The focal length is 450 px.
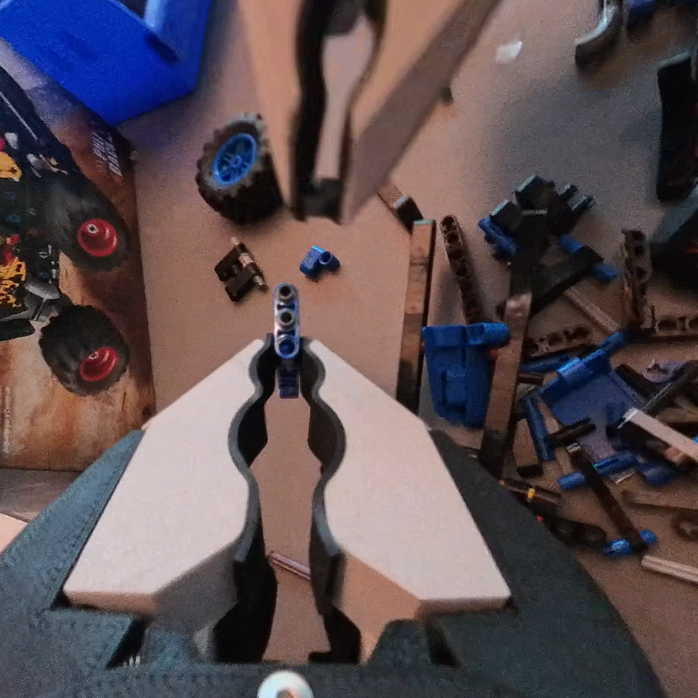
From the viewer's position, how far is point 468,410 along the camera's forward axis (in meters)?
0.177

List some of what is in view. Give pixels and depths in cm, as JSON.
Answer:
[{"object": "black connector", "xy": [240, 269], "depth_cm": 25.5}, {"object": "short black holed beam", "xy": [286, 311], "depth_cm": 13.1}, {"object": "blue hub", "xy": [234, 167], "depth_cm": 25.5}]

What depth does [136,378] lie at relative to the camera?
0.252 metres

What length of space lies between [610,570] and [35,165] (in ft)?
1.083

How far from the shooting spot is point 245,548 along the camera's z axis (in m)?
0.066

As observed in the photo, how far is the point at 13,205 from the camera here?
0.217m

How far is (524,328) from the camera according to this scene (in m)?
0.168

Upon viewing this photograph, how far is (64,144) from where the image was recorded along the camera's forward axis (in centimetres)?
27.1

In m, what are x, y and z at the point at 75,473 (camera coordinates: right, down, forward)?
(-0.133, 0.061, 0.195)

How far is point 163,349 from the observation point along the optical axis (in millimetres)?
271

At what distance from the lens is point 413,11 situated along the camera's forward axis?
9.6 centimetres

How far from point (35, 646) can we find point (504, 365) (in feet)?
0.506

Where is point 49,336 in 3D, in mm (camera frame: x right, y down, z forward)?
(-152, -6, 208)
